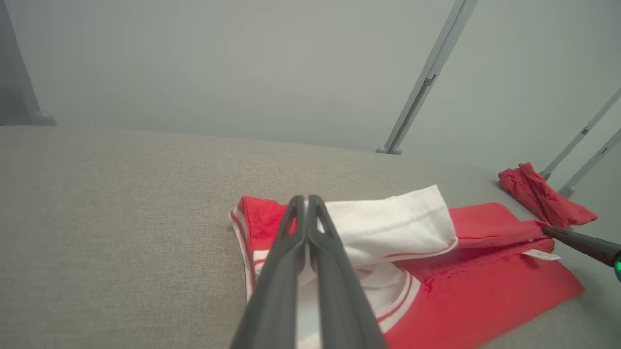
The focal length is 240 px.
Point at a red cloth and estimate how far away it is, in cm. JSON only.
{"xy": [561, 212], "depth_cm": 40.4}
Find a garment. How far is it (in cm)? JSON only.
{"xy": [451, 298], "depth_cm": 22.7}
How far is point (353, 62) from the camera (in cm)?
63.1
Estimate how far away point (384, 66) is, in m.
0.660
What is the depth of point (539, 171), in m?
1.147
